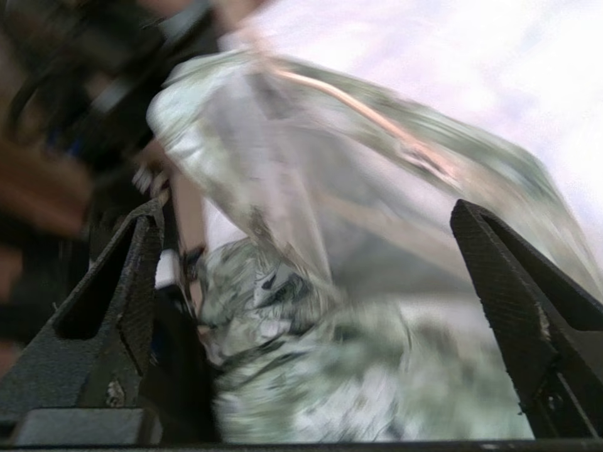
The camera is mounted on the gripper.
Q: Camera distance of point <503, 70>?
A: 45.1 cm
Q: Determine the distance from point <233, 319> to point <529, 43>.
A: 45.9 cm
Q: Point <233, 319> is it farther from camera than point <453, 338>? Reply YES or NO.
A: YES
